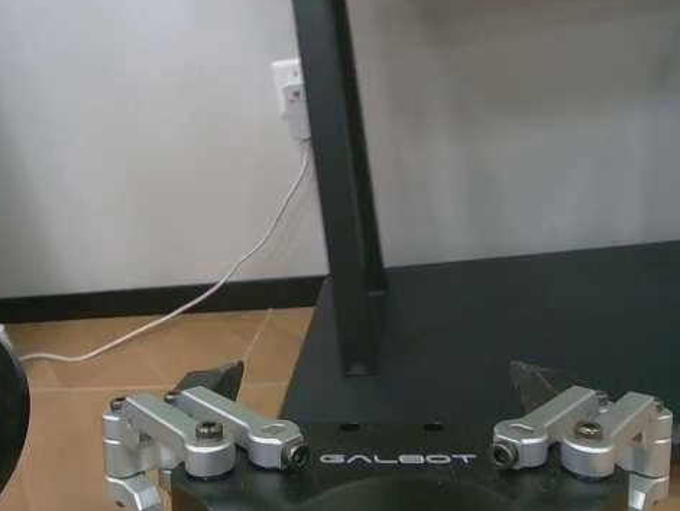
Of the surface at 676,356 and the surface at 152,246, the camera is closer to the surface at 676,356.
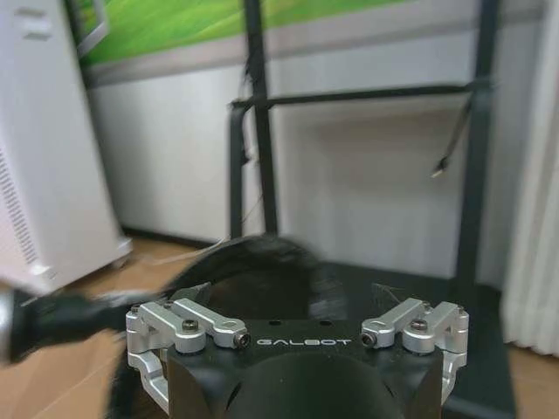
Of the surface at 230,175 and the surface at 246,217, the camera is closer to the surface at 230,175.
